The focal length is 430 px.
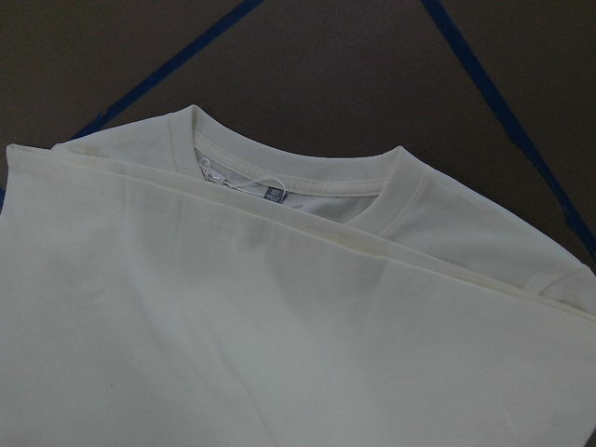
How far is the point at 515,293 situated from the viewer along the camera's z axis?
0.946 feet

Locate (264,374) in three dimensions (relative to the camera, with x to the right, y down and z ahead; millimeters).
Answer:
(-26, 115, 323)

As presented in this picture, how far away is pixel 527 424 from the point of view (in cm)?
28.1

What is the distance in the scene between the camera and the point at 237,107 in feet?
1.09

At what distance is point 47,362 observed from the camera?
15.14 inches

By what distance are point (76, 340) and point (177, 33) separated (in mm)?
273

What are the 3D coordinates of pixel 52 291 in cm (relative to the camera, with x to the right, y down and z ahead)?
(-21.6, 6.1, 37.7)

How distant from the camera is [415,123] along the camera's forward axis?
0.30 m

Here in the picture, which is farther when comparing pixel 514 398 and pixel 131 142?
pixel 131 142

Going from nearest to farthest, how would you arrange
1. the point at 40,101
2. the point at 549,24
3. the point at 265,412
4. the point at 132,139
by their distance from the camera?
the point at 549,24 < the point at 265,412 < the point at 132,139 < the point at 40,101

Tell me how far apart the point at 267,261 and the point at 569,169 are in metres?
0.21

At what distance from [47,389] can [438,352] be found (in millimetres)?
340

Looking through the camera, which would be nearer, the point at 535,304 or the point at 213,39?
the point at 535,304

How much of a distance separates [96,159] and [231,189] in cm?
12.4

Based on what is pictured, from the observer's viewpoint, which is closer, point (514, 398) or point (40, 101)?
point (514, 398)

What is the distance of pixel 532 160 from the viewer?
284 millimetres

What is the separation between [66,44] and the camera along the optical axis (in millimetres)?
374

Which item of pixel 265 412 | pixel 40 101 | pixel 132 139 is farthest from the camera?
pixel 40 101

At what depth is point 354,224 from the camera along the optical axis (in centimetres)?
30.9

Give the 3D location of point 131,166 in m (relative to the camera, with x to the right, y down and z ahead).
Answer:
(-0.136, -0.046, 0.350)

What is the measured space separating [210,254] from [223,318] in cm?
5.0

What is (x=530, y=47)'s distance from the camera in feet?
0.93

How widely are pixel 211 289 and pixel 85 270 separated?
118 mm
